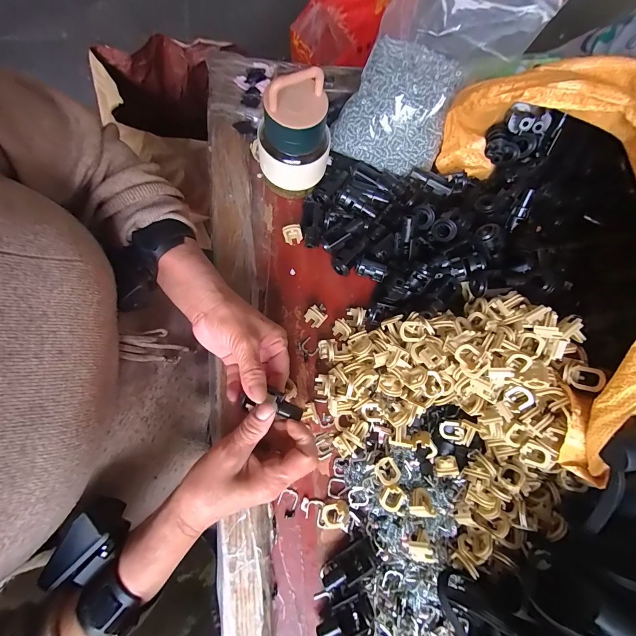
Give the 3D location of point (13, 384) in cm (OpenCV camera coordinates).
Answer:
(-17.3, 3.8, 17.8)

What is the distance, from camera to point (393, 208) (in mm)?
387

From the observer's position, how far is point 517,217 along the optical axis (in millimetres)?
378

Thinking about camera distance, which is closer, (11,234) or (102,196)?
(11,234)

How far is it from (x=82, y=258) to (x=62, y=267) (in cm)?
1.6

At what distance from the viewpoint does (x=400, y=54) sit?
33.4 centimetres

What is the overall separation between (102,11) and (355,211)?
6.706ft

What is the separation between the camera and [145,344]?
11.73 inches

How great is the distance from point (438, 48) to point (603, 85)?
0.170 m

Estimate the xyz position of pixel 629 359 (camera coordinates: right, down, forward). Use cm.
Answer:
(23.9, 3.2, 24.0)

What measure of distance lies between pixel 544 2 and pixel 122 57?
0.668m

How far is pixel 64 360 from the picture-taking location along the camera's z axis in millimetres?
201

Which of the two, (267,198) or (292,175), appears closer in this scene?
(292,175)

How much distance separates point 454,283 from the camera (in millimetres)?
346

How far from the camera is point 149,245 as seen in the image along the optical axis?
0.274m

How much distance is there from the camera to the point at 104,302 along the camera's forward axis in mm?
231

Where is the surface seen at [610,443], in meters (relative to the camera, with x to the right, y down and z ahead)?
(0.240, 0.103, 0.257)

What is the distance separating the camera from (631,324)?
30.2 centimetres

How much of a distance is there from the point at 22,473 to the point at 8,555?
0.053 metres

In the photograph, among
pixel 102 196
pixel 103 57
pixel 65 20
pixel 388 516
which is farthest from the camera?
pixel 65 20

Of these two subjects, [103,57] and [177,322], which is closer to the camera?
[177,322]

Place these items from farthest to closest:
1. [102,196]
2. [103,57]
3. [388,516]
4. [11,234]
1. [103,57]
2. [388,516]
3. [102,196]
4. [11,234]

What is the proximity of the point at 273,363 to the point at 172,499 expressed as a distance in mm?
130
